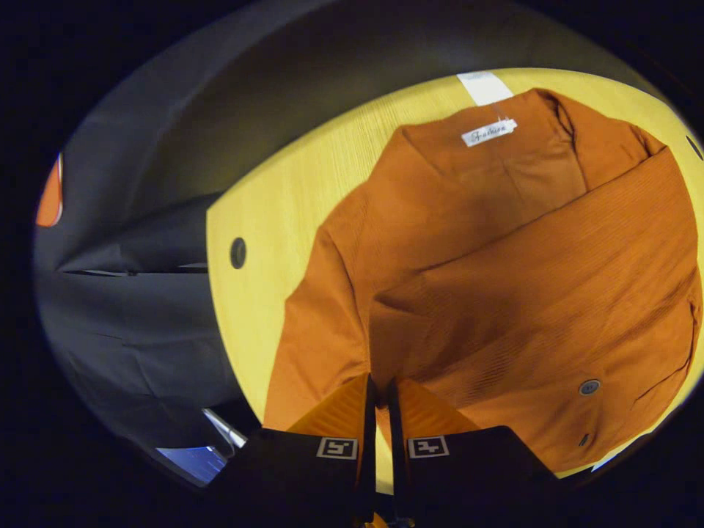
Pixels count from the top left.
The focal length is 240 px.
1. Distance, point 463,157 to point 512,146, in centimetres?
roughly 5.4 cm
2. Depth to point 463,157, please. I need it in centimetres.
It's 18.7 cm away.
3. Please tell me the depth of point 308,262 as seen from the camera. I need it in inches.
Around 11.3 in.
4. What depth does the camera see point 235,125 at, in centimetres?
It's about 21.3 cm away.
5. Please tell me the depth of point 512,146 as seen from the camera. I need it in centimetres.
Point 512,146 sits about 15.9 cm away.
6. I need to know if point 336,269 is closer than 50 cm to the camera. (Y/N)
Y
